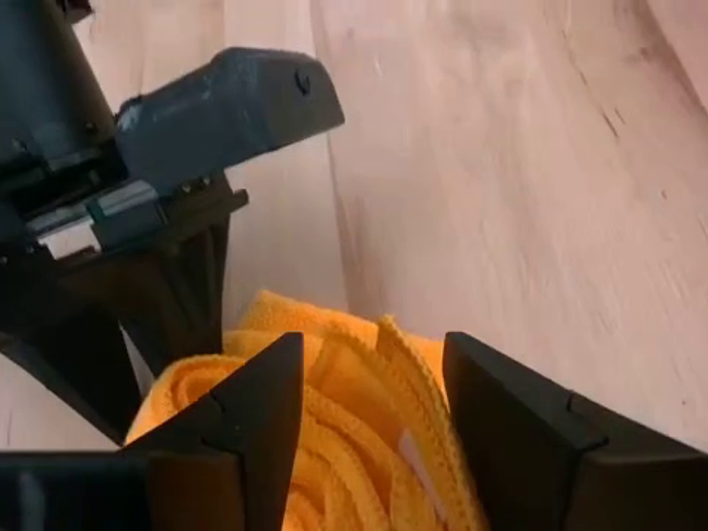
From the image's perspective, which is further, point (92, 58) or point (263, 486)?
point (92, 58)

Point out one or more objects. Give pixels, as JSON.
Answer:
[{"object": "orange towel", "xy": [347, 404]}]

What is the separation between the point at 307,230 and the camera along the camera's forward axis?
190 mm

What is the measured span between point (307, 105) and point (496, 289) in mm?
94

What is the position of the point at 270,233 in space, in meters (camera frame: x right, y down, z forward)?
(-0.034, -0.013, 0.193)

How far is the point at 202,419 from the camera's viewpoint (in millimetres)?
65

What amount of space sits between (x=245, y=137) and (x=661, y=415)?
14.2cm

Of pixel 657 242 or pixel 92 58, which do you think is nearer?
pixel 657 242

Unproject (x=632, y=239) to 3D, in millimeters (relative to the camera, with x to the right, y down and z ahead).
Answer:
(93, -9, 164)

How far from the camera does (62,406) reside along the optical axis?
0.607ft

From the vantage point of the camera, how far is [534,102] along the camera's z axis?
190 mm

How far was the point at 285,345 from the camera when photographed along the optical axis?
9.5cm

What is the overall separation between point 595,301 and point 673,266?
2.7cm

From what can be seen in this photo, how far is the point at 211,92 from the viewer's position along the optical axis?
0.300 feet

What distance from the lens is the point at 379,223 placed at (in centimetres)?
18.5

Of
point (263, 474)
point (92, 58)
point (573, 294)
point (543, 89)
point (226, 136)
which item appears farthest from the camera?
point (92, 58)

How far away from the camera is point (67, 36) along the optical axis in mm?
109

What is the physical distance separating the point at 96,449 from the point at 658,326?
0.205 meters
